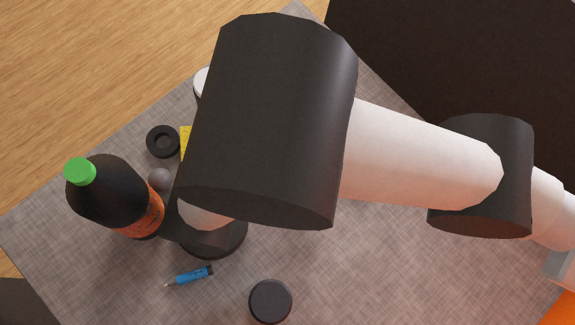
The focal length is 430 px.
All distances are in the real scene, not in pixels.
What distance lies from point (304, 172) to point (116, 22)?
1.884 meters

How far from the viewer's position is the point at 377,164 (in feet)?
0.964

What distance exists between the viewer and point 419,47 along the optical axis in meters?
0.972

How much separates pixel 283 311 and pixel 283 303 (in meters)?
0.010

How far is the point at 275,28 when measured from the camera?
0.809 feet

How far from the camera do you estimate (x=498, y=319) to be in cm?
77.3

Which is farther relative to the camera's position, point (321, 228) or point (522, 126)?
point (522, 126)

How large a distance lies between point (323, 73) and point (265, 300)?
1.530 feet

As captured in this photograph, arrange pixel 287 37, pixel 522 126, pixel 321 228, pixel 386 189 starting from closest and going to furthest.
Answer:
pixel 287 37, pixel 321 228, pixel 386 189, pixel 522 126

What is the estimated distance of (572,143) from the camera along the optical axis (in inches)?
32.33

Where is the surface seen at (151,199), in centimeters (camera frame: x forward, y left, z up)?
(64.3, 20.4, -5.5)

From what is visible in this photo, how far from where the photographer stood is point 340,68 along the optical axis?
0.256m

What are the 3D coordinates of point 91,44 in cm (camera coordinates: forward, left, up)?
(181.0, 82.9, 50.0)

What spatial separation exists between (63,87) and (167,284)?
4.384 feet

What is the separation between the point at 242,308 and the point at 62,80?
56.75 inches

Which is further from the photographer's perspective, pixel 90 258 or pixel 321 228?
pixel 90 258

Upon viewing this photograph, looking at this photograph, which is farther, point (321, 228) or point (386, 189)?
point (386, 189)

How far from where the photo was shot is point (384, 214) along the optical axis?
811mm

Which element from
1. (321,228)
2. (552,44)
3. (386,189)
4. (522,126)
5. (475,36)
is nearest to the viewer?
(321,228)

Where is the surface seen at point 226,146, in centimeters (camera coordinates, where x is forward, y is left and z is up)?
(22.8, 3.2, 0.8)

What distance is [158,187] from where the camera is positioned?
757 mm

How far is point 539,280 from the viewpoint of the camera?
79.9 cm

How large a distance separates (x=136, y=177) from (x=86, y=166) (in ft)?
0.309
